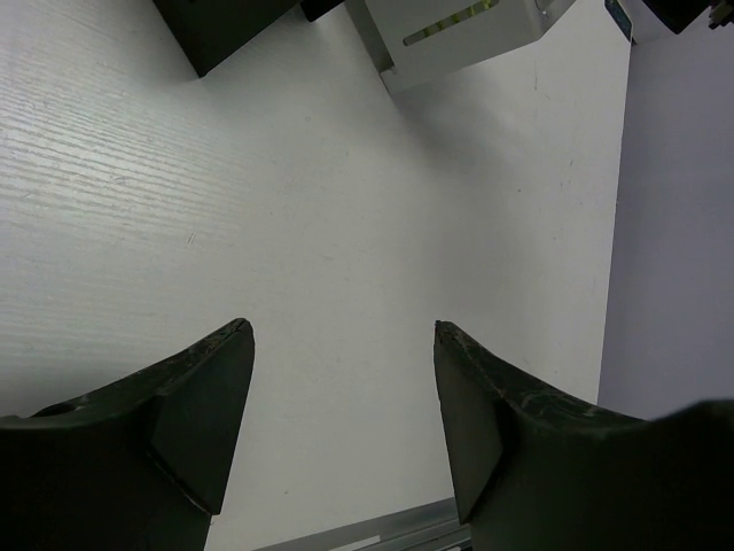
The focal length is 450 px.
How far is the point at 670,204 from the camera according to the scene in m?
0.694

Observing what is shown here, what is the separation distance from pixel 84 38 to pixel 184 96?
5.4 centimetres

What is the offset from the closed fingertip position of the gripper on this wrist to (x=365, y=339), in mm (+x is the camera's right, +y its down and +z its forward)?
(11, 31, 217)

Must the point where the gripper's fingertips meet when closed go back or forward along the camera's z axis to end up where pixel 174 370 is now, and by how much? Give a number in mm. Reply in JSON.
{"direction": "back", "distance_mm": 52}

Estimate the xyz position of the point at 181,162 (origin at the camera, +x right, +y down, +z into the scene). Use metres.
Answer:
(-0.105, -0.070, 0.266)

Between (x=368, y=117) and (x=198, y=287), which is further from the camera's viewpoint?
(x=368, y=117)

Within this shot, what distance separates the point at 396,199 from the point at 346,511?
259mm

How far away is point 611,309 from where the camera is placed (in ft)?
2.400

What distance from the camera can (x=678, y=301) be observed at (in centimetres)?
66.9

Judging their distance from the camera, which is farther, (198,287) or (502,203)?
(502,203)

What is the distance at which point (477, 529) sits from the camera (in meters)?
0.097

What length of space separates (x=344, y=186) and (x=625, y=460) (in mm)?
315

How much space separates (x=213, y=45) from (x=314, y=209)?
12.5 centimetres

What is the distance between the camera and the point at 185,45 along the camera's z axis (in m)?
0.258

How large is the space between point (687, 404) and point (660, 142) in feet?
1.337

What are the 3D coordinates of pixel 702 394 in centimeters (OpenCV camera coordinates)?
(49.0, 16.3, 63.4)

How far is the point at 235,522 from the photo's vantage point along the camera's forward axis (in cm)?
29.7

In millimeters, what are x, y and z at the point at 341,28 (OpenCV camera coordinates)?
(-13, -190, 338)

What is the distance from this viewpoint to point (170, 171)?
10.31 inches

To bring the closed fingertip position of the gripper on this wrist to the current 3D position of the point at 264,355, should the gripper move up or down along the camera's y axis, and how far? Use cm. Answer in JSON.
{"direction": "down", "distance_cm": 3.4}

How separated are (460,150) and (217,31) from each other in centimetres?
26.9

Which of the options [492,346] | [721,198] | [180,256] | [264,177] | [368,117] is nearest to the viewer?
[180,256]

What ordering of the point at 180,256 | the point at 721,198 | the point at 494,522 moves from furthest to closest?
the point at 721,198 → the point at 180,256 → the point at 494,522

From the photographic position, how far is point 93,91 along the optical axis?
23.5 centimetres

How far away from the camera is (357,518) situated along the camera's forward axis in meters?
0.369

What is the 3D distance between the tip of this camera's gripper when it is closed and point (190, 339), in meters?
0.159

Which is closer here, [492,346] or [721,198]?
[492,346]
